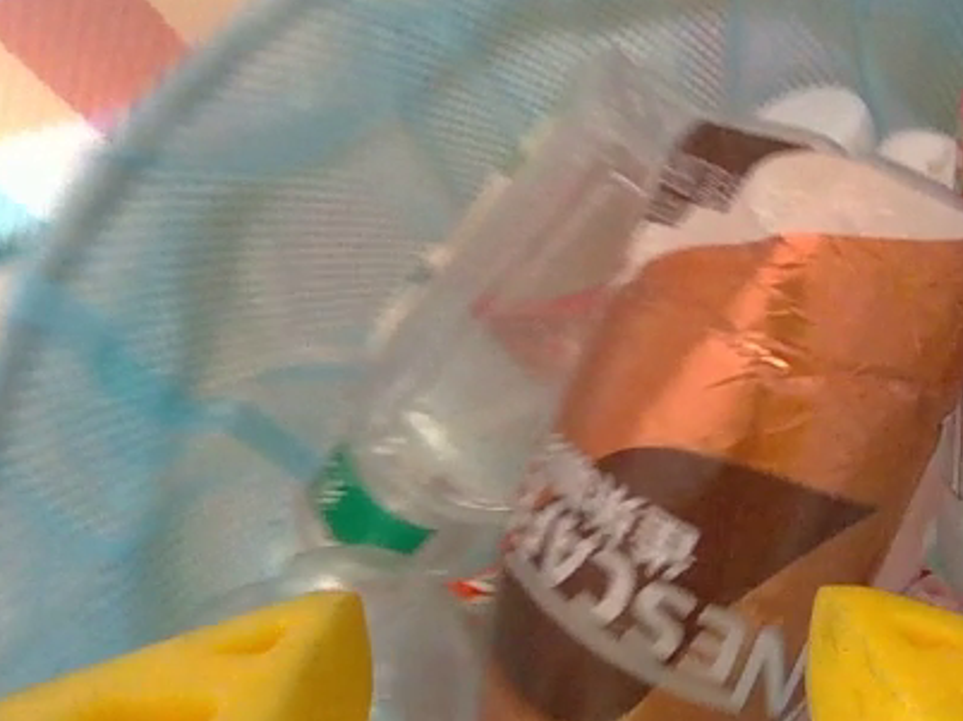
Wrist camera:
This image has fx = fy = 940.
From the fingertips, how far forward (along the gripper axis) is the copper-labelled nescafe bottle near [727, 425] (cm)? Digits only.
3.9

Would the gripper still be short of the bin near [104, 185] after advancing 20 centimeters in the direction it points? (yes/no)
No.

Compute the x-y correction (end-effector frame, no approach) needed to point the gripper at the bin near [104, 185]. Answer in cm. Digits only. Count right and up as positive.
(-10.2, +0.3)

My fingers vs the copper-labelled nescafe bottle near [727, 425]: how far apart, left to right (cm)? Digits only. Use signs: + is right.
+2.0

